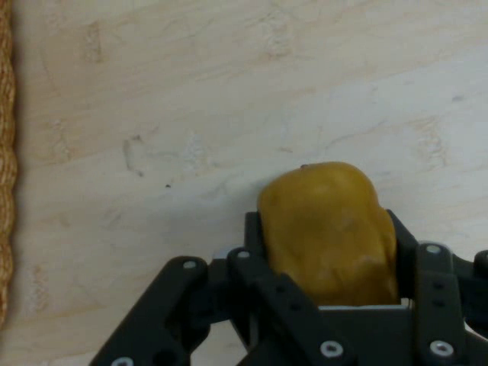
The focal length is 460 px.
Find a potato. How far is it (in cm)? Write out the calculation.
Position in the image: (327, 237)
Endpoints: (264, 239), (394, 230)
Span in pixels = sqrt((394 - 264)**2 + (239 - 230)**2) = 130 px
Physical span ~ 4.5 cm
Distance = focal length * physical span / span in pixels = 460 * 4.5 / 130 = 15.9 cm
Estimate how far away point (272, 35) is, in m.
0.23
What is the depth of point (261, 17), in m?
0.23
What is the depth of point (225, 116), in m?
0.22
